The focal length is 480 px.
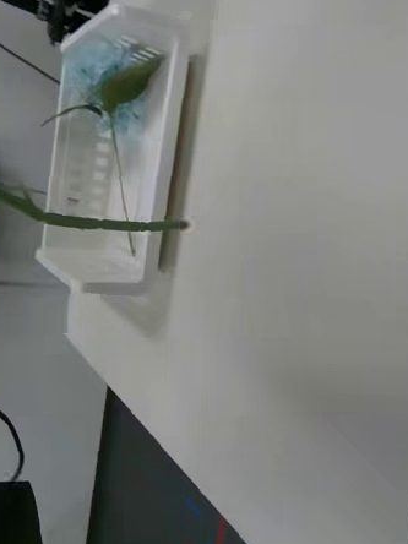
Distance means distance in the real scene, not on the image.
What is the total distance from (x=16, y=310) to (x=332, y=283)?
6.957ft

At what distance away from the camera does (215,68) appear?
1.938ft

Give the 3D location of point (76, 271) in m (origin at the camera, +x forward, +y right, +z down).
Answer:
(0.685, -0.180, -0.001)

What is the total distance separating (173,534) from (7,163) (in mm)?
1733

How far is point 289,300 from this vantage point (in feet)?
1.481

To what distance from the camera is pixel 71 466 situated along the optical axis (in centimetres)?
260.0

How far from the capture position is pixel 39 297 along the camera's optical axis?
7.590 feet

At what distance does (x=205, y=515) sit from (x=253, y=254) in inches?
64.00

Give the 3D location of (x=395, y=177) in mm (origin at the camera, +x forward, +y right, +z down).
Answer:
(359, 145, -72)

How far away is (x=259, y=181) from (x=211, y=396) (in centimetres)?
24.7

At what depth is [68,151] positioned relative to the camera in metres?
0.816

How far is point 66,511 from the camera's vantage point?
2.634 metres

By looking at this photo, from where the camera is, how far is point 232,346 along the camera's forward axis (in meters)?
0.525

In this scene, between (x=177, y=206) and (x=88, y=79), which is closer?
(x=177, y=206)

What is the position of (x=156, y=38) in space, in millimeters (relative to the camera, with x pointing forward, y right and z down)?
(627, -63, -309)

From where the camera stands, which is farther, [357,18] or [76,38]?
[76,38]

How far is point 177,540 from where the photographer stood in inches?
78.28

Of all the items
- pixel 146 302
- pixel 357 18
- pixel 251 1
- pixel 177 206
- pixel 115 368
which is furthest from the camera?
pixel 115 368

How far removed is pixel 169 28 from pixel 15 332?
6.524 ft

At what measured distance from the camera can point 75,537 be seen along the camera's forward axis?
2.697 meters

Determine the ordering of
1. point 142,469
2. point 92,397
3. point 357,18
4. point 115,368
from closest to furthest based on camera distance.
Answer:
point 357,18
point 115,368
point 142,469
point 92,397

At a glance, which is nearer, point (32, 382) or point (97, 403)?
point (32, 382)

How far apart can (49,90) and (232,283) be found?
6.369 feet
